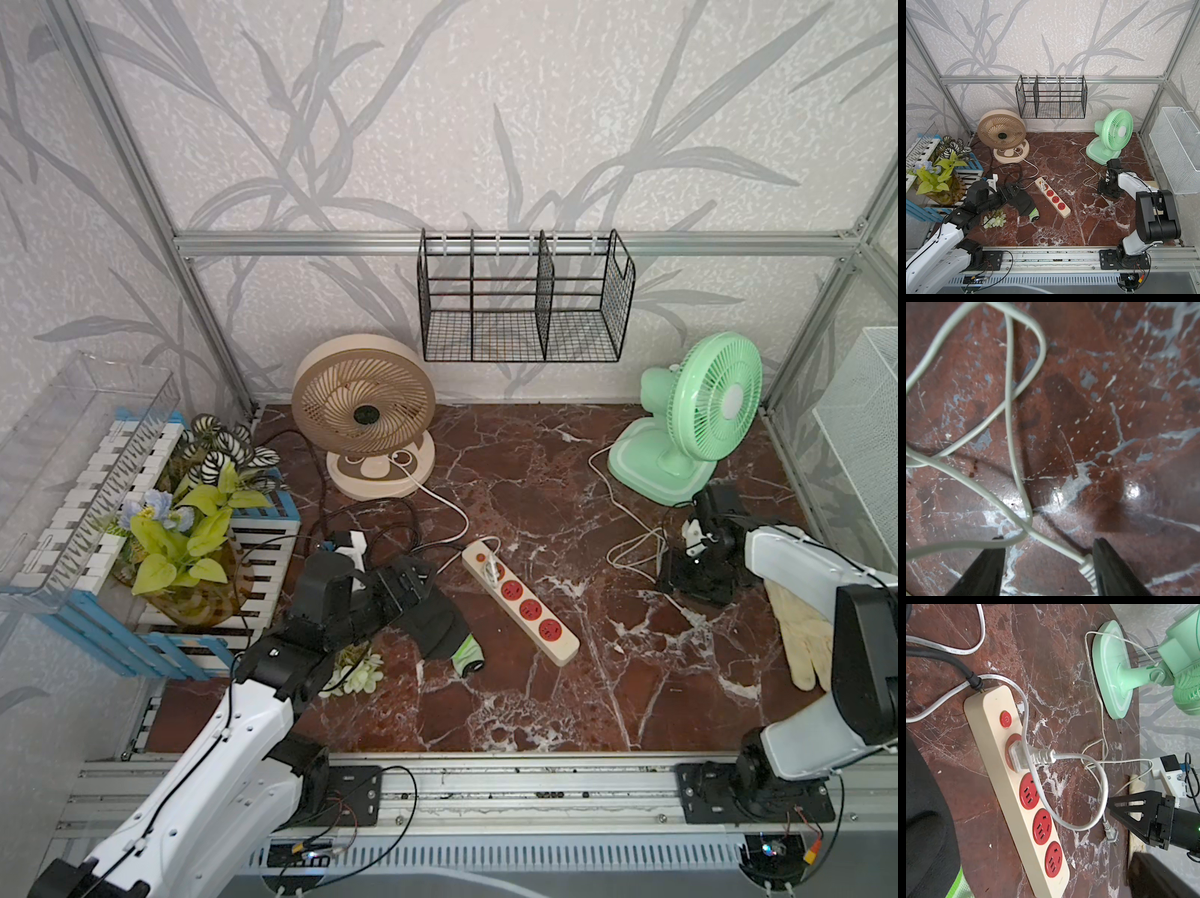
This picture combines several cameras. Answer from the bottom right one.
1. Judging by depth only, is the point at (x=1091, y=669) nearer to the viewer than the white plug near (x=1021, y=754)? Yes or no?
No.
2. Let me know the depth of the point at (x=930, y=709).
19.7 cm.
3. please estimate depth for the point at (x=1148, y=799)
45.3 cm.
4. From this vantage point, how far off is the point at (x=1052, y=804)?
37.2 cm.
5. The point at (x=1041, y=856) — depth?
29.3 cm.
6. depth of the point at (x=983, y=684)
26.1 cm.
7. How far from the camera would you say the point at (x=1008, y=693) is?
25.2 cm.
